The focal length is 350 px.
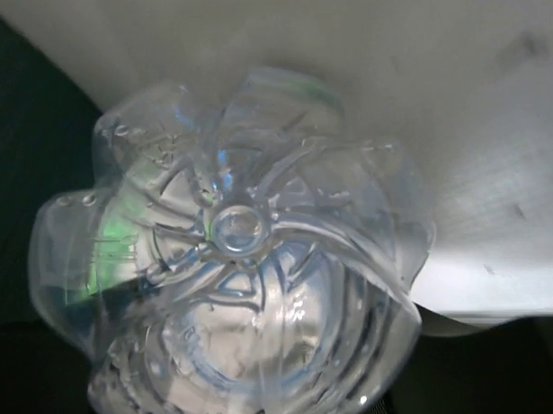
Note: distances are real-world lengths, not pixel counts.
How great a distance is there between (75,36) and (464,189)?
0.107 metres

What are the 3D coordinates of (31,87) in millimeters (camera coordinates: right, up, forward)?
(-68, 33, 96)

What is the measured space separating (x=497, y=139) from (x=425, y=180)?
23mm

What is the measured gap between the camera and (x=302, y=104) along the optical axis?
8.2 cm

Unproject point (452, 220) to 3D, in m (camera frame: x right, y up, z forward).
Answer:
(0.057, -0.004, 0.114)

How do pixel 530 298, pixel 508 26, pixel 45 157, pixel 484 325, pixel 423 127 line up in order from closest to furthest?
pixel 508 26 < pixel 423 127 < pixel 45 157 < pixel 530 298 < pixel 484 325

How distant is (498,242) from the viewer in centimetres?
11.9

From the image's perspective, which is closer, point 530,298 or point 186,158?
point 186,158

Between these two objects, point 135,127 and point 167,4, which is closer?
point 167,4

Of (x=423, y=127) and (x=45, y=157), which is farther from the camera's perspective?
(x=45, y=157)

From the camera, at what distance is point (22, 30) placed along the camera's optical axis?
8.8 centimetres

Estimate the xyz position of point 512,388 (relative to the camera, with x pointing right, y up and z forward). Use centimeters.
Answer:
(2.5, -1.9, 3.6)

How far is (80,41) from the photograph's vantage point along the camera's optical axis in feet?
0.281

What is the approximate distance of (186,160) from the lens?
0.088 metres

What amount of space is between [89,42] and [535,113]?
0.100 m

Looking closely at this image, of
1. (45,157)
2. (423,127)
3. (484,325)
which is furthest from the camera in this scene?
(484,325)

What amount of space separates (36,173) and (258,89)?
71 millimetres

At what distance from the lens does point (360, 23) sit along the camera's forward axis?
0.202ft

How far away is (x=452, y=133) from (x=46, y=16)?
97 mm

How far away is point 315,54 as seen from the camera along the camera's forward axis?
0.070 meters

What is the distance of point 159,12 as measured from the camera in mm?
71

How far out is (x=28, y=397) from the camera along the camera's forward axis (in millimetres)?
52

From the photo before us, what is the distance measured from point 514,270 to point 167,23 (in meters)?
0.146
